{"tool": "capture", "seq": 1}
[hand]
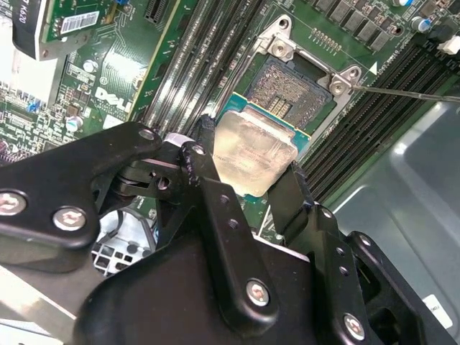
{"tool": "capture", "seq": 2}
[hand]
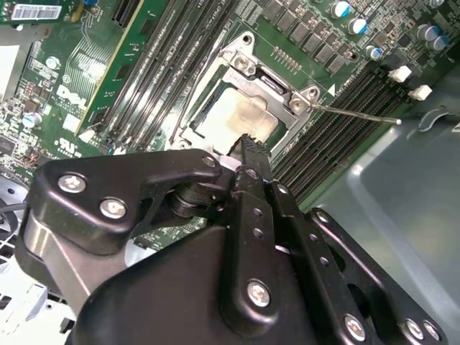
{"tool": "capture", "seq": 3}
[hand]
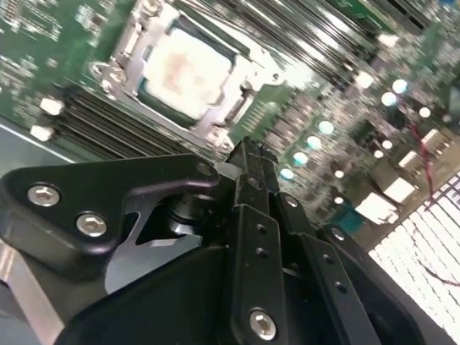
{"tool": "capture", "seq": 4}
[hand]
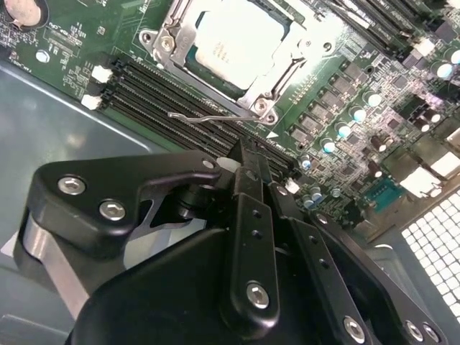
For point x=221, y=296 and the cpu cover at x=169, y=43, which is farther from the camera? The cpu cover at x=169, y=43
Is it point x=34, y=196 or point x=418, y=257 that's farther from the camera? Point x=418, y=257
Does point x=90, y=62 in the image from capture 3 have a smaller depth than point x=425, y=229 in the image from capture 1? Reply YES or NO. NO
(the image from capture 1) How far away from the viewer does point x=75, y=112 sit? 0.196 m
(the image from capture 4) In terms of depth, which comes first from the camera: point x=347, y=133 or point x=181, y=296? Point x=181, y=296
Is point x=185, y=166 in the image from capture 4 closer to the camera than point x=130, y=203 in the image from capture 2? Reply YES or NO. NO
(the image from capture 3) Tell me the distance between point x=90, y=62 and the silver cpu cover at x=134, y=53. 0.030 m
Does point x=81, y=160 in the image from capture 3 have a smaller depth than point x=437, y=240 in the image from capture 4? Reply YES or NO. NO
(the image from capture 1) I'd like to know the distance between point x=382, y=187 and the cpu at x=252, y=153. 0.120 m
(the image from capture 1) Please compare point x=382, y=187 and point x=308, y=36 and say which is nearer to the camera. Point x=308, y=36
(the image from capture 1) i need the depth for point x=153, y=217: 0.255 m
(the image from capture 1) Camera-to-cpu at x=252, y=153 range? 0.143 m
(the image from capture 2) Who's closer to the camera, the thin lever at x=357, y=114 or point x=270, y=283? Point x=270, y=283
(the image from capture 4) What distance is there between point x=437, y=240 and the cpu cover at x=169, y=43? 0.204 m
